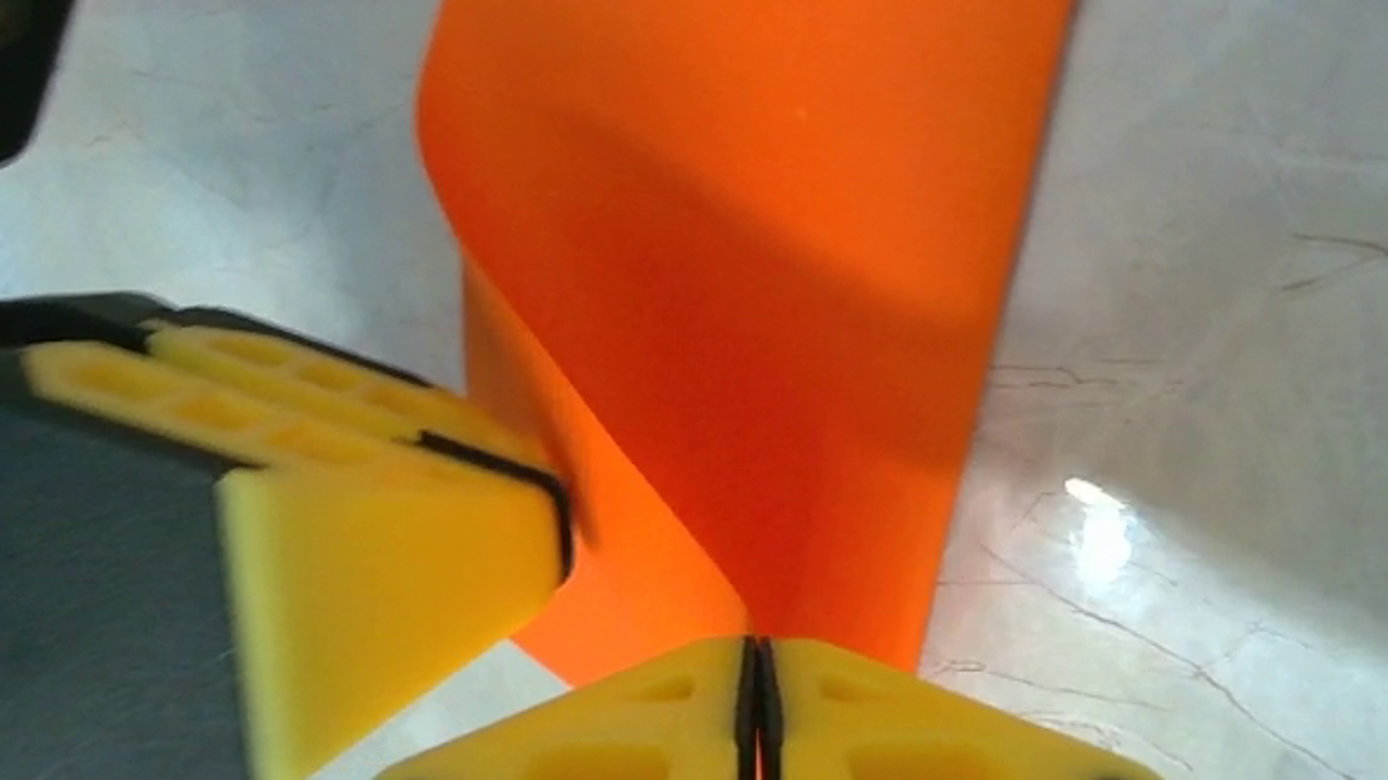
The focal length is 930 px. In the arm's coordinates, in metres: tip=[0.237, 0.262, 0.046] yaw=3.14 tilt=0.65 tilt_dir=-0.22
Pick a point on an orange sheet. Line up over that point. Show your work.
Orange sheet: pixel (736, 95)
Going straight down, the gripper lands at: (925, 529)
Error right in the image ≈ -0.028 m
Error up in the image ≈ 0.054 m
Image right, in the arm's axes = (cos(yaw), sin(yaw)) = (cos(3.14), sin(3.14)) = (-1.000, 0.002)
Image up, in the arm's axes = (-sin(yaw), cos(yaw)) = (-0.002, -1.000)
Move = error right × image right + error up × image up = -0.028 × (-1.000, 0.002) + 0.054 × (-0.002, -1.000) = (0.028, -0.054) m
New position = tip + move = (0.237, 0.262) + (0.028, -0.054) = (0.265, 0.208) m
Distance to move = √(0.028² + (-0.054)²) = 0.061 m
Lined up already (within 0.02 m)? 0.061 ≥ 0.02, so no
